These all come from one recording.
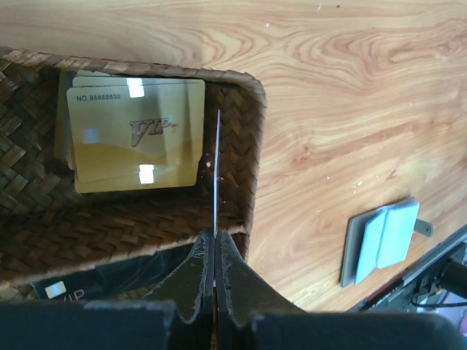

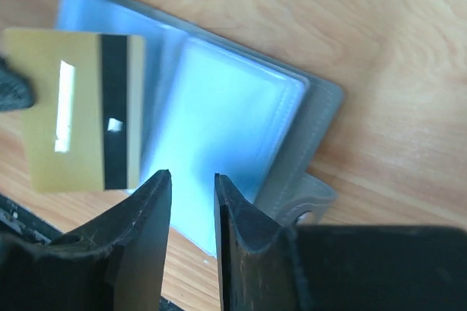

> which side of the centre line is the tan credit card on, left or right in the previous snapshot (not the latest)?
left
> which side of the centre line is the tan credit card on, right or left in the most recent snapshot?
left
